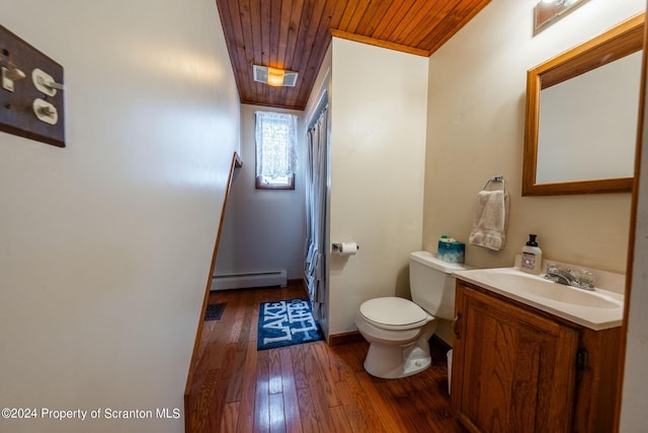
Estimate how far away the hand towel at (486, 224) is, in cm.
130.0
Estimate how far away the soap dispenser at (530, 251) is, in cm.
111.3
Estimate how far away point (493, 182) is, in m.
1.31
